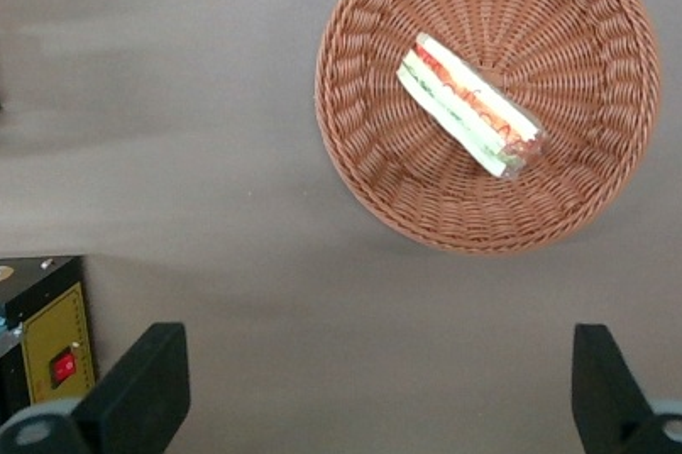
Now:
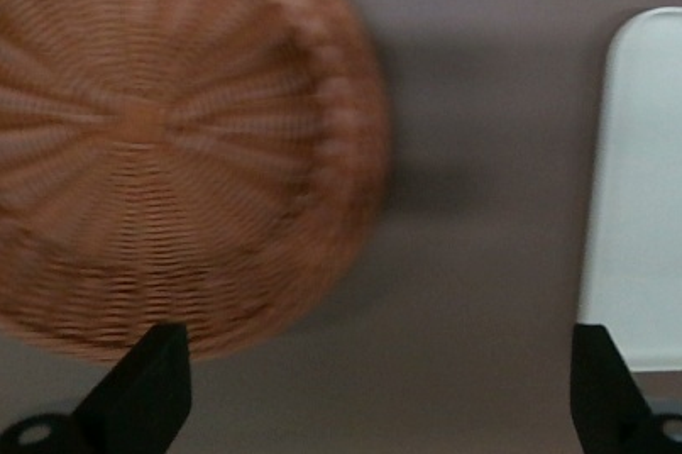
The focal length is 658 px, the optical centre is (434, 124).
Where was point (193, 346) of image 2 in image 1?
[536, 234]
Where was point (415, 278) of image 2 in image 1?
[669, 188]
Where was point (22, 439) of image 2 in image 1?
on the gripper
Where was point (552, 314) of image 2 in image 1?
out of view
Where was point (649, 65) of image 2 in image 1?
out of view
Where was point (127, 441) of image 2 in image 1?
on the gripper
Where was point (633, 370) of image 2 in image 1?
out of view
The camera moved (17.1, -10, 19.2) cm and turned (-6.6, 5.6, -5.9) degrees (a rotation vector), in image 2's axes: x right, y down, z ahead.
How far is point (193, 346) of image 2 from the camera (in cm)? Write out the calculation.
Match in image 1: (536, 234)
Lens distortion: small
Without the rotation = (536, 234) rotated by (6.6, -5.6, 5.9) degrees = (462, 163)
Disparity in x = 462 - 193 = 269 px
Pixels from centre = 462 - 434 = 28 px
Depth = (focal length * move right - pixels from centre * move ahead) / disparity = (658 * 17.1 - 28 * 19.2) / 269 = (11251.8 - 537.6) / 269 = 10714.2 / 269 = 39.8 cm
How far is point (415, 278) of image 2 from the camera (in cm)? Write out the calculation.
Match in image 1: (669, 188)
Lens distortion: small
Without the rotation = (669, 188) rotated by (6.6, -5.6, 5.9) degrees = (594, 131)
Disparity in x = 594 - 415 = 179 px
Pixels from centre = 594 - 434 = 160 px
Depth = (focal length * move right - pixels from centre * move ahead) / disparity = (658 * 17.1 - 160 * 19.2) / 179 = (11251.8 - 3072) / 179 = 8179.8 / 179 = 45.7 cm
